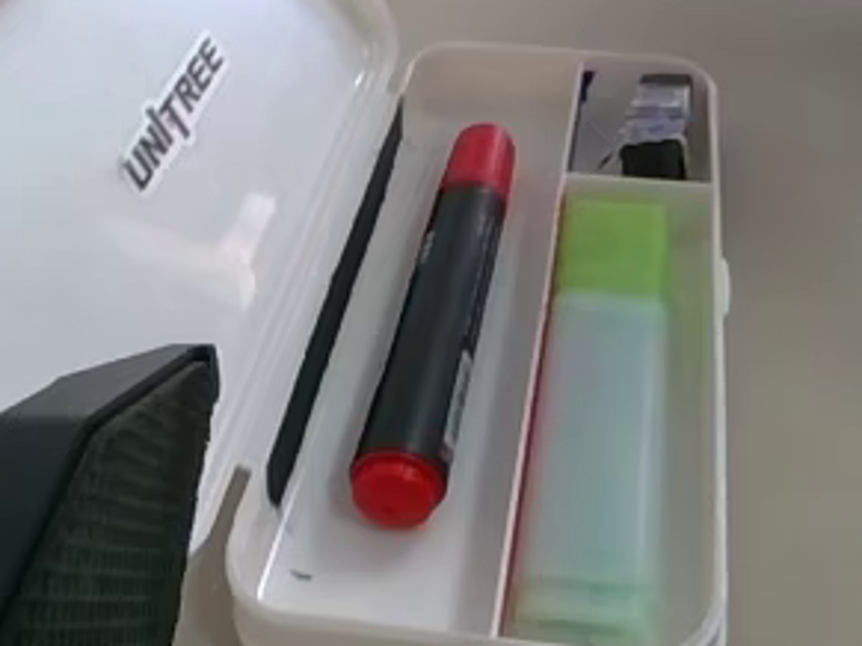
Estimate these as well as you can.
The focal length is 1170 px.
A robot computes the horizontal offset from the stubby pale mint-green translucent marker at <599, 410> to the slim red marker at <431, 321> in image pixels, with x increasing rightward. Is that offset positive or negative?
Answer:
negative
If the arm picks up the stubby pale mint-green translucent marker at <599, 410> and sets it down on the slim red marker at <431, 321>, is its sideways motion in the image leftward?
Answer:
yes
